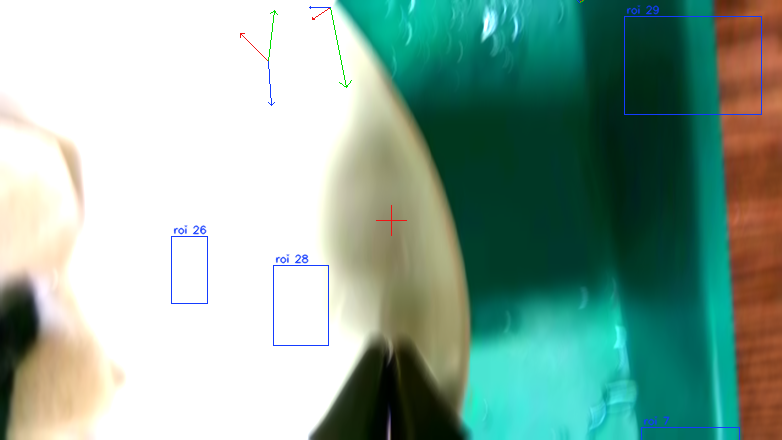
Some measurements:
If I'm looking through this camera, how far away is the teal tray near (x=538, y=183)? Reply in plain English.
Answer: That's 8.6 centimetres.
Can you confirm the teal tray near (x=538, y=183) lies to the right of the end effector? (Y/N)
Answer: Y
